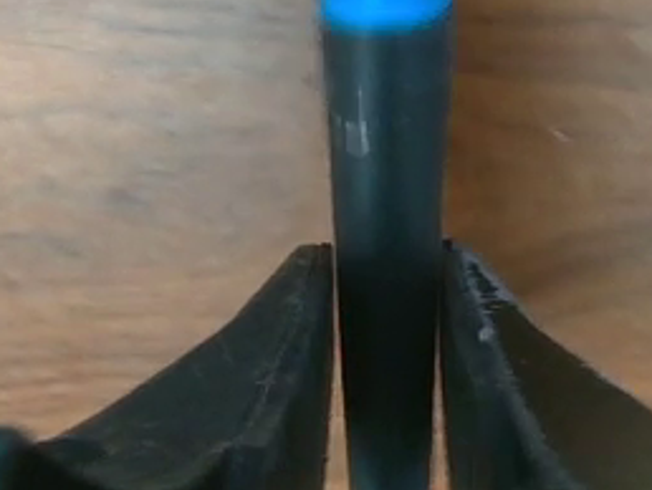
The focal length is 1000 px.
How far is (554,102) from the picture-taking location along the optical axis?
0.486ft

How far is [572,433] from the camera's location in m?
0.080

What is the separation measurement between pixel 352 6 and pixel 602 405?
0.044 metres

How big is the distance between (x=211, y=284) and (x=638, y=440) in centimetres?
11.0

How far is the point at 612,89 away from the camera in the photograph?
14.5 cm

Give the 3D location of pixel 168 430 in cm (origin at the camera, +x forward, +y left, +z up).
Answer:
(8.2, 1.3, -1.5)

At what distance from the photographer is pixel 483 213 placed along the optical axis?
16.0cm

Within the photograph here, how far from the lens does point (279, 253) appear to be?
0.566 feet

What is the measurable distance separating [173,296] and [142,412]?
95 mm

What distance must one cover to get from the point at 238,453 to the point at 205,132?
9.4 centimetres

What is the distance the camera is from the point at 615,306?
16.5cm

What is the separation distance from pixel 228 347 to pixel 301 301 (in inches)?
0.64

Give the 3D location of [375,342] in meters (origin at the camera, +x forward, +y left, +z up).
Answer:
(0.119, -0.006, -0.011)

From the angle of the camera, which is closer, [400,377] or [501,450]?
[501,450]

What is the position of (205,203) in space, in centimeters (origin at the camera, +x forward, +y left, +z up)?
(17.0, 2.0, 0.7)

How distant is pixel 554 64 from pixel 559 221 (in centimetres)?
2.7

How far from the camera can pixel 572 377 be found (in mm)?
94

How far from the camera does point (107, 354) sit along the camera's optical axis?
0.192 m

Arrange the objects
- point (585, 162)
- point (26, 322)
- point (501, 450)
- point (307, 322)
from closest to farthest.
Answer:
point (501, 450)
point (307, 322)
point (585, 162)
point (26, 322)

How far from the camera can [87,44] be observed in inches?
6.27

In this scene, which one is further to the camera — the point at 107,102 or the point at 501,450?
the point at 107,102

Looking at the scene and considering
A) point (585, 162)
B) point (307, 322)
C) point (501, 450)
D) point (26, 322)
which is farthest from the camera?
point (26, 322)
